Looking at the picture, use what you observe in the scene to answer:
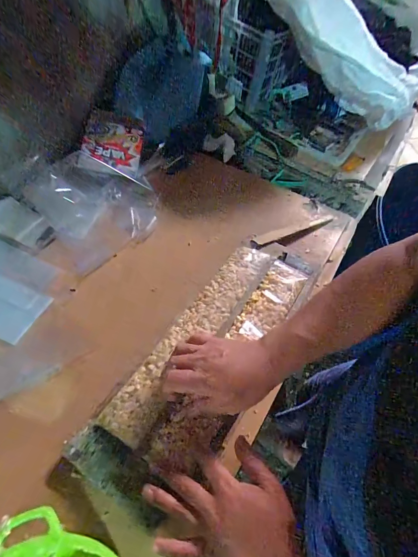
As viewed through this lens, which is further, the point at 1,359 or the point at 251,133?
the point at 251,133

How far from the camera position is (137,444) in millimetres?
377

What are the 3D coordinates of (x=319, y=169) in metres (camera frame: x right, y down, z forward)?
(0.289, -0.286, 0.792)

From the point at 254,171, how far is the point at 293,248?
11.34 inches

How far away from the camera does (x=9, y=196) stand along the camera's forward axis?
25.91 inches

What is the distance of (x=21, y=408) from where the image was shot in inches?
17.75

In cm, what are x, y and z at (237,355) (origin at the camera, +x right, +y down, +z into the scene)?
(3.4, 9.3, 36.6)

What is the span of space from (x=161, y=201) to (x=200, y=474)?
0.55 m

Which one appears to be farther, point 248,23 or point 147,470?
point 248,23

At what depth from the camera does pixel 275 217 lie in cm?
69.4

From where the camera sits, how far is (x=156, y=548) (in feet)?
1.03

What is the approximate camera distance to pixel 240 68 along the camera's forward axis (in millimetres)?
828

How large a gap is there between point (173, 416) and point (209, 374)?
96 mm

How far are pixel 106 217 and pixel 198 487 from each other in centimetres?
54.5

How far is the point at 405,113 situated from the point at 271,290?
721mm

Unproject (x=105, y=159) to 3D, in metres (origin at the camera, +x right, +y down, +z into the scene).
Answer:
(-0.244, -0.279, 0.711)

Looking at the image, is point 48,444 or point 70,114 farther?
point 70,114

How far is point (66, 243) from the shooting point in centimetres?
62.7

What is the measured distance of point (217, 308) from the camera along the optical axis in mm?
488

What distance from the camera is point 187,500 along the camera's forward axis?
33.6cm

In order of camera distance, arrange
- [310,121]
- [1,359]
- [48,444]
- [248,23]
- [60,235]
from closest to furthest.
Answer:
[48,444] → [1,359] → [60,235] → [248,23] → [310,121]

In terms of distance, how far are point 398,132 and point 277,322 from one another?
75.5 centimetres

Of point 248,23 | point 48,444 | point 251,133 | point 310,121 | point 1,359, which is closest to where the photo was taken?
point 48,444
